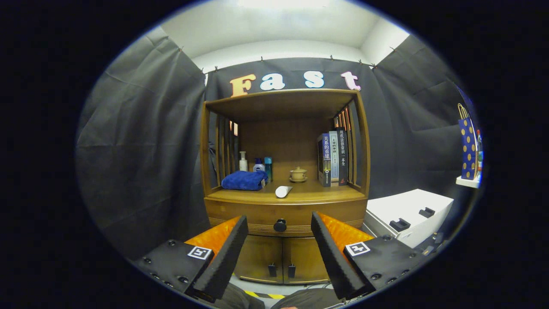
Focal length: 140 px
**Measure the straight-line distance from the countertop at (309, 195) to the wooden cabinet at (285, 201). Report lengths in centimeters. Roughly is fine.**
10 cm

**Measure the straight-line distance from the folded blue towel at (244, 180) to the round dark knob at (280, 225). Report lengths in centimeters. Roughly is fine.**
27 cm

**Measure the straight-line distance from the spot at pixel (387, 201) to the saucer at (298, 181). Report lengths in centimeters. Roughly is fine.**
54 cm

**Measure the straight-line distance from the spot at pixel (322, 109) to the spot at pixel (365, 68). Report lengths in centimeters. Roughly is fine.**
157 cm

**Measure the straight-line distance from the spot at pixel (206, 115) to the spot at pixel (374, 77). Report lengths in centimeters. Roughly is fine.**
194 cm

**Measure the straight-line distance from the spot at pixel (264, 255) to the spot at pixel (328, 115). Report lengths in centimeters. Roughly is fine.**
86 cm

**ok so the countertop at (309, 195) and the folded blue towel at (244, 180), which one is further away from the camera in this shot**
the folded blue towel

